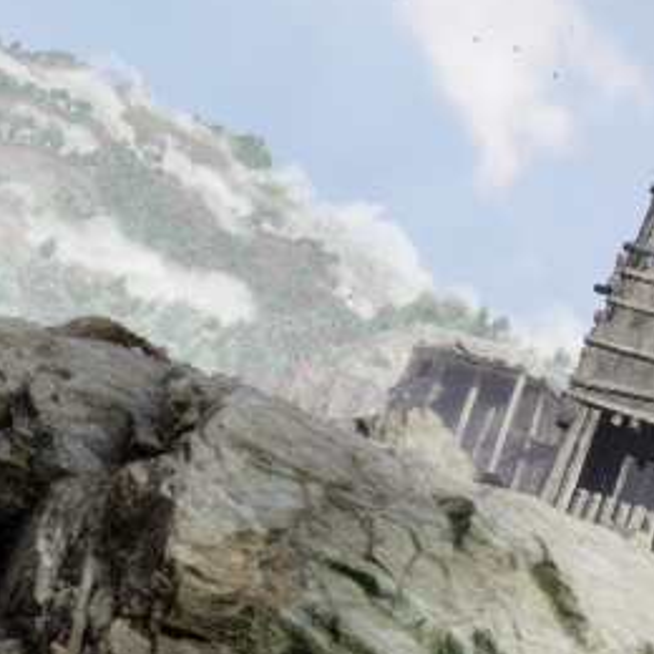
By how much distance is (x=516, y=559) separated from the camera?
8699 millimetres

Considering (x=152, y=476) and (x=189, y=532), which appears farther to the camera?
(x=152, y=476)

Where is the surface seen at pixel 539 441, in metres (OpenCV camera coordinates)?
(10.22, 5.53, 37.08)

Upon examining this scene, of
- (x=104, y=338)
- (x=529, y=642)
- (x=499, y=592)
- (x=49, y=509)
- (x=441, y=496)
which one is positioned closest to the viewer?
(x=529, y=642)

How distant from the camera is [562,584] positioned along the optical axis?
826cm

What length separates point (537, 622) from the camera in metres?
7.82

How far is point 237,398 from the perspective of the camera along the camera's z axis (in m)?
10.1

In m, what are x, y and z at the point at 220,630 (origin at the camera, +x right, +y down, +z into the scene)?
(-0.93, 2.84, 7.75)

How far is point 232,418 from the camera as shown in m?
9.37

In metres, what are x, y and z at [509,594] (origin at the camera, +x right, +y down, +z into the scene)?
(1.93, 2.80, 8.20)

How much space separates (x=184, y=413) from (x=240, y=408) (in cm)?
146

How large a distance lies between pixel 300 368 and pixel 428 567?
46.4m

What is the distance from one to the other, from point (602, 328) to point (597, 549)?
8.57 m

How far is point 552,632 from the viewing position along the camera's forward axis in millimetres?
7758

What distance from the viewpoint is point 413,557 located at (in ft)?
27.7

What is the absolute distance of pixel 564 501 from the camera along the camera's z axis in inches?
617

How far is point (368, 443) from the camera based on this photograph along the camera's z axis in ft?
35.3

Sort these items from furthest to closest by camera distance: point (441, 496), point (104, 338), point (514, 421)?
point (514, 421) → point (104, 338) → point (441, 496)

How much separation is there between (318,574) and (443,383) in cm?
3240

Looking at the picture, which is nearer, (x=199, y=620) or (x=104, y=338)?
(x=199, y=620)

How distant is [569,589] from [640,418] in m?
8.41

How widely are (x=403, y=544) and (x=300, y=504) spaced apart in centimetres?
118

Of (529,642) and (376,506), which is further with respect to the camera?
(376,506)
